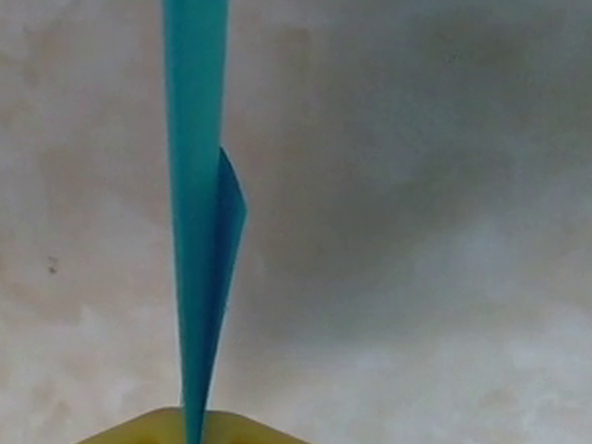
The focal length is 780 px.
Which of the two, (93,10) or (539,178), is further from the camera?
(93,10)

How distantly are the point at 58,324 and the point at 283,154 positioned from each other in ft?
0.296

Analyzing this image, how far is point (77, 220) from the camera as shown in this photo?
0.226m

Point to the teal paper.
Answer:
(198,44)

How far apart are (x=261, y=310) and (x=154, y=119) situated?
6.0 centimetres

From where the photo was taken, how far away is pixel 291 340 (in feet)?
0.664

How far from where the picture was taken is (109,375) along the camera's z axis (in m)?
0.226

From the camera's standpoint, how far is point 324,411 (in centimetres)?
20.1

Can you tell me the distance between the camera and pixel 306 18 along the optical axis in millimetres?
194

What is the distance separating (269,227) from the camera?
20.3 centimetres

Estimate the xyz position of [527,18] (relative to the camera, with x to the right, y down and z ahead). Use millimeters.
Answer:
(50, -45, 175)

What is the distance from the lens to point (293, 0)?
19.6 cm

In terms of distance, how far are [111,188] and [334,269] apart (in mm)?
70

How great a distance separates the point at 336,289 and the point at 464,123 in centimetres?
5.0

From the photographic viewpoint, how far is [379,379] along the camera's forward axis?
0.195 m

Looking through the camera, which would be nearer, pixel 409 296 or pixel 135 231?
pixel 409 296

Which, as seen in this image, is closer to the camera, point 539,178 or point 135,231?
point 539,178

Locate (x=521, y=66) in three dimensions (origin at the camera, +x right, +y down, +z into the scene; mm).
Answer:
(49, -34, 177)
